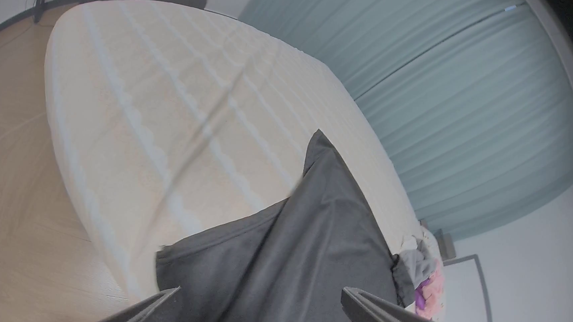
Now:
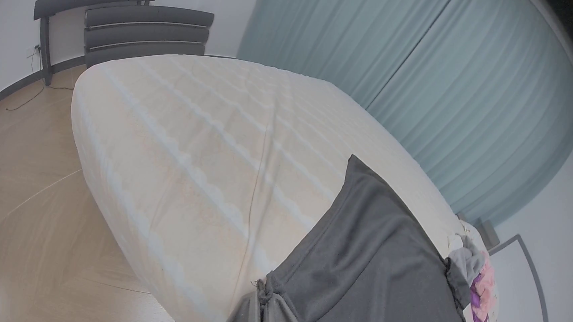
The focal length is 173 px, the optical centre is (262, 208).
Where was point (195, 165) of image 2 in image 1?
[135, 107]
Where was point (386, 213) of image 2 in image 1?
[337, 193]
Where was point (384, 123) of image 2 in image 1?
[369, 117]
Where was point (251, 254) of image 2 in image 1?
[165, 199]
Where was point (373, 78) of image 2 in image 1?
[369, 70]
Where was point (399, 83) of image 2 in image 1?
[394, 82]
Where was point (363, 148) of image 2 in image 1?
[333, 129]
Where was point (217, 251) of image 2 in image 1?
[131, 190]
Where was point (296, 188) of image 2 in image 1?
[237, 146]
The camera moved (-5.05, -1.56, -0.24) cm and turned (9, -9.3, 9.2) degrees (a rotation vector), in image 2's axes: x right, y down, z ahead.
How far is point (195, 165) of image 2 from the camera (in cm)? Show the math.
In image 1: (135, 107)
Lens distortion: too large to triangulate
Depth ≈ 18.1 cm
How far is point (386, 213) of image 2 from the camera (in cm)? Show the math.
In image 1: (337, 193)
Lens distortion: too large to triangulate
Depth ≈ 28.5 cm
